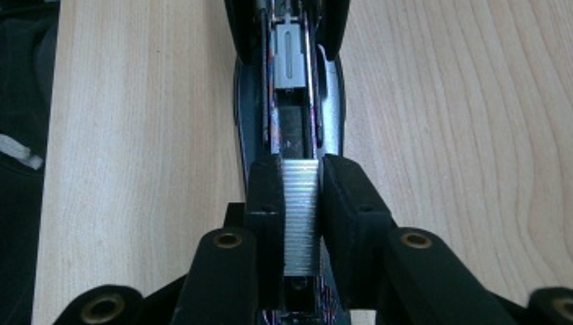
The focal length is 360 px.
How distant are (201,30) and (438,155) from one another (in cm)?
13.9

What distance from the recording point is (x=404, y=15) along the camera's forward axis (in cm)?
19.2

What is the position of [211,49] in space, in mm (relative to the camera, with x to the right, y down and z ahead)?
(-40, -60, 188)

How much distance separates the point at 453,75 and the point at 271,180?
135 millimetres

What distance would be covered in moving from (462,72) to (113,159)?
18.1 centimetres

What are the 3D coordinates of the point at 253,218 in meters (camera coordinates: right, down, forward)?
(-0.007, 0.012, 0.077)

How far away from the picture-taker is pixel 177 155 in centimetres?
17.3

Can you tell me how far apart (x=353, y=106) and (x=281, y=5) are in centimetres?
6.1

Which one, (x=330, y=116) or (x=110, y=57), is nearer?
(x=330, y=116)

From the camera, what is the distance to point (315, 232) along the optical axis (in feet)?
0.337

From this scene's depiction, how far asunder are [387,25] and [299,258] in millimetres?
144

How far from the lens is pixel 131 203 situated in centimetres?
16.7

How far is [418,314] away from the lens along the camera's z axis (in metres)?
0.056

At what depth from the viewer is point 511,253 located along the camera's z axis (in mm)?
158

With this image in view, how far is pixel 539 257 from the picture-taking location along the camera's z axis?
0.158 meters

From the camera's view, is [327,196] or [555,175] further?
[555,175]

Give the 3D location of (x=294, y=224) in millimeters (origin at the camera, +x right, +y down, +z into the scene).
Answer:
(2, 18, 103)

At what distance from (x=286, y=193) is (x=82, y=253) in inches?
4.51

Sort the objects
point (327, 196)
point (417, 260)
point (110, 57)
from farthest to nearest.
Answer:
point (110, 57) → point (327, 196) → point (417, 260)

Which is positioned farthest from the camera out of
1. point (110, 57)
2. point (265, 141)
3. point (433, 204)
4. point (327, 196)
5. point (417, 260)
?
point (110, 57)

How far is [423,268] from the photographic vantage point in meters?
0.063

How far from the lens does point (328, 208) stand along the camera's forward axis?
0.096 meters

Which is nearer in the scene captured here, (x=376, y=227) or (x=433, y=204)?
(x=376, y=227)
